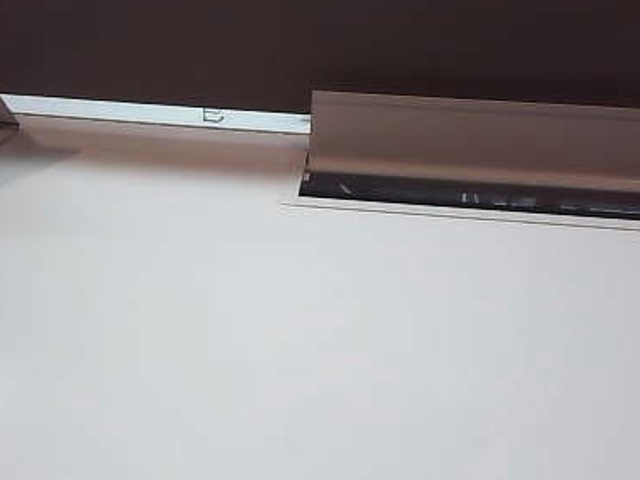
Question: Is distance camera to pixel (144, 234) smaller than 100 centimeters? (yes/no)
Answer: yes

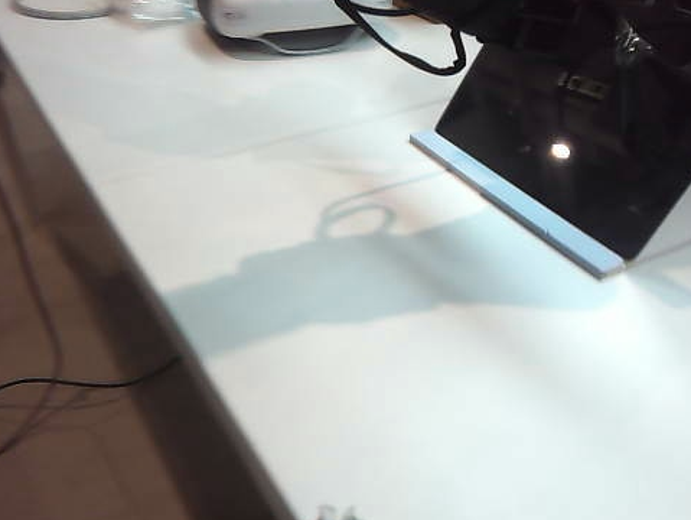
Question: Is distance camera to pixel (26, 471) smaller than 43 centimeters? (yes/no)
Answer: no

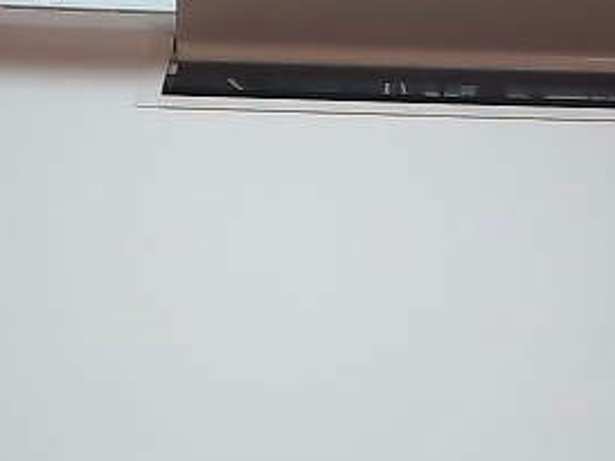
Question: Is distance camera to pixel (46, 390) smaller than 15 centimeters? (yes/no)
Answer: no

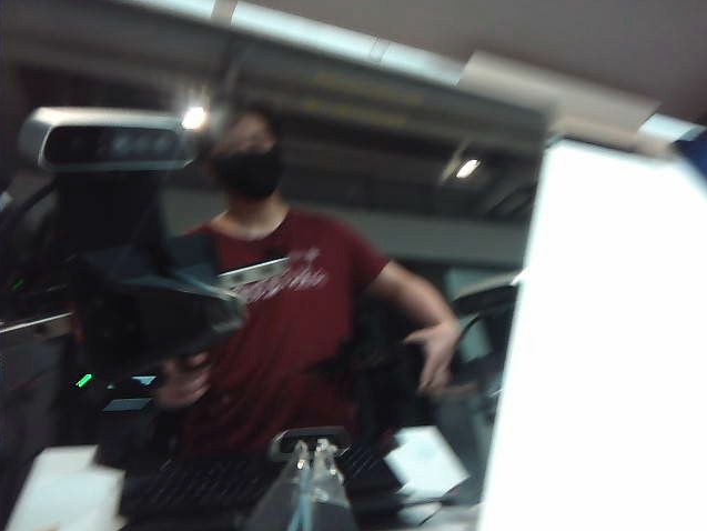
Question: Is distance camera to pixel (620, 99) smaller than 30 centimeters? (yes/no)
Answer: no

